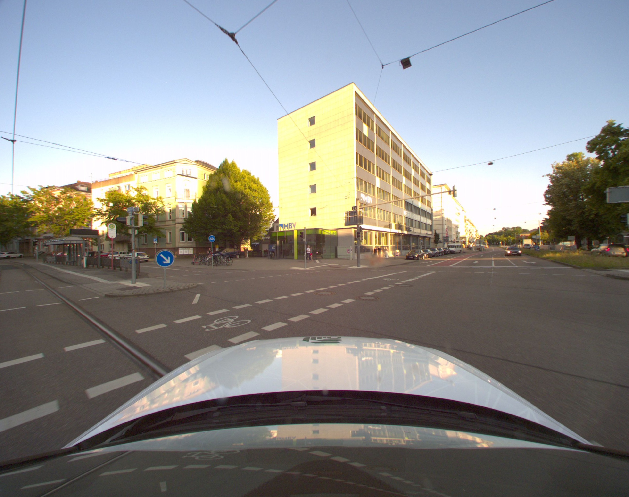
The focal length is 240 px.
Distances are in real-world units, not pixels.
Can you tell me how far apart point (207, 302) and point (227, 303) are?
0.66 meters

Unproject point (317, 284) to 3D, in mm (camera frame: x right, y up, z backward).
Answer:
(-52, -1611, -10261)

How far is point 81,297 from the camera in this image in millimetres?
8246

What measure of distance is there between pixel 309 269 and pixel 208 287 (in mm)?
10778

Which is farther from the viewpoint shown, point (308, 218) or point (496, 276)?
point (308, 218)

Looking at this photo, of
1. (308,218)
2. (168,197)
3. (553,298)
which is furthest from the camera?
(168,197)

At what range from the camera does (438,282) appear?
33.5ft

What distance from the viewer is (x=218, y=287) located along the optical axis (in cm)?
939

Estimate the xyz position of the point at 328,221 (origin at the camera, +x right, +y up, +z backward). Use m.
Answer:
(1.34, 3.55, -32.71)

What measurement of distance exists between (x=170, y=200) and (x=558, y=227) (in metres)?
83.5

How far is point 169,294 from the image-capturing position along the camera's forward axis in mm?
8480

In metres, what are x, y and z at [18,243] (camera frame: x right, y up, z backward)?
(-84.06, 1.01, -65.91)

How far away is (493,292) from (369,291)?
4.07 meters

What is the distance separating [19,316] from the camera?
19.6 ft

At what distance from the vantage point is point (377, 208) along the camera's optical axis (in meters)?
36.3

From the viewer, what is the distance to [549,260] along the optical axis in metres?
22.2

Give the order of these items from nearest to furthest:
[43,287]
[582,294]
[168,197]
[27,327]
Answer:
1. [27,327]
2. [582,294]
3. [43,287]
4. [168,197]

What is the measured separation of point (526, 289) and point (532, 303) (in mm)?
2721

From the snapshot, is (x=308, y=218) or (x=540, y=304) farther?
(x=308, y=218)

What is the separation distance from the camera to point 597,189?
32.5 m

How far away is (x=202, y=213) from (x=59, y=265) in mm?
15435

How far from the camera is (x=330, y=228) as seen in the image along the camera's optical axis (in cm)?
3256

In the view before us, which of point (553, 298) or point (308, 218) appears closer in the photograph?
point (553, 298)
